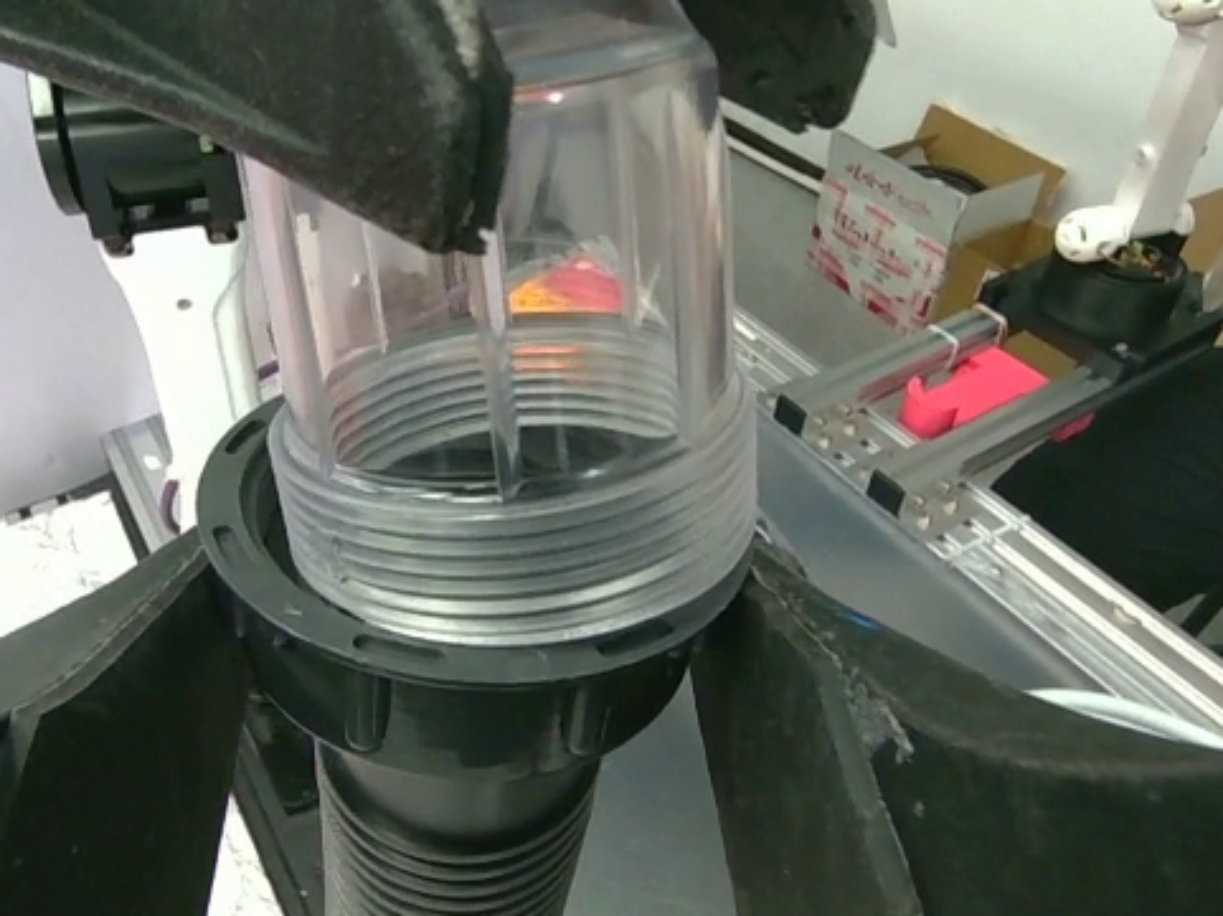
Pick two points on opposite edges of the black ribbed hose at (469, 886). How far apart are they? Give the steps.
Physical span ~ 3.5 cm
Edges: (327, 878), (567, 892)
Span in the image = sqrt((567 - 327)**2 + (892 - 878)**2) = 240 px
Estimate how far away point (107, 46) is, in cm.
8.4
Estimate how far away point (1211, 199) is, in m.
1.669
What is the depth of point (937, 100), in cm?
230.5
